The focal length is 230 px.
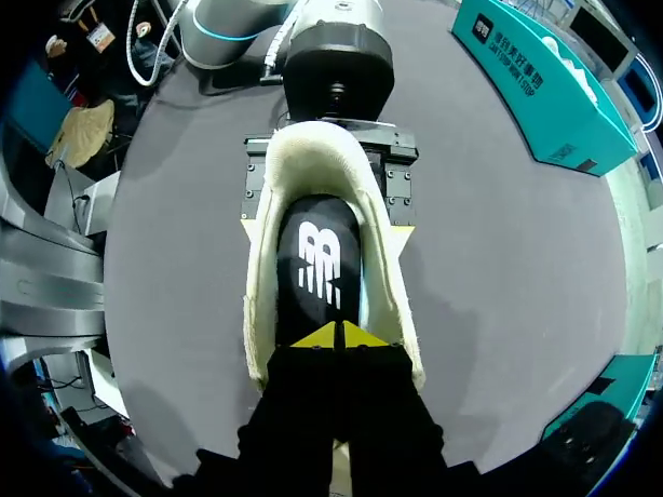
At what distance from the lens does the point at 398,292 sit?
97 mm

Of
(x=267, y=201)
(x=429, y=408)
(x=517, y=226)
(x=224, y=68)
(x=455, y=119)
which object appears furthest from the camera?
(x=224, y=68)

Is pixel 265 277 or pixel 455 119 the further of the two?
pixel 455 119

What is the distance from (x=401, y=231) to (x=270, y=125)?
186mm

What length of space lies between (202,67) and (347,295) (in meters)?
0.325

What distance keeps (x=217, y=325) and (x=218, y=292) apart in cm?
3.2

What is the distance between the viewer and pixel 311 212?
0.148m

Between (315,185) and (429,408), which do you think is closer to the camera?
(315,185)

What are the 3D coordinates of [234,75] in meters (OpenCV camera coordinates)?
(-0.151, -0.262, 0.251)

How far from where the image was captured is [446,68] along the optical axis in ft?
0.795

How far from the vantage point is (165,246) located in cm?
20.3

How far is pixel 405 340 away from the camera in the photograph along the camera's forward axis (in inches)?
3.37

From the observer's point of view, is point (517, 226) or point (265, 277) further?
point (517, 226)

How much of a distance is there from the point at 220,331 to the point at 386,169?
201 mm

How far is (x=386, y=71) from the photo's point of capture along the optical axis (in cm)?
9.5

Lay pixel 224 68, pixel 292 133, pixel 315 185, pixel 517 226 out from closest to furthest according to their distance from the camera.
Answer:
pixel 292 133
pixel 315 185
pixel 517 226
pixel 224 68

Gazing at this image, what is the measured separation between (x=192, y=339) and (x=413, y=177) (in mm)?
272

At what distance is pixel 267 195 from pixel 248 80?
0.876 feet

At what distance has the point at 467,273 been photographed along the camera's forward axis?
186mm

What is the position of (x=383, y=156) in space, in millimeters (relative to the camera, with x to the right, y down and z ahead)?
(40, -71, 162)

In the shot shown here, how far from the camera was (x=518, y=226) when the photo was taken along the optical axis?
191 millimetres

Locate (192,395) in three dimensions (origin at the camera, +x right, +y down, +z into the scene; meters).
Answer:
(-0.149, 0.158, 0.173)

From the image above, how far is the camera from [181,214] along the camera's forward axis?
0.686 ft
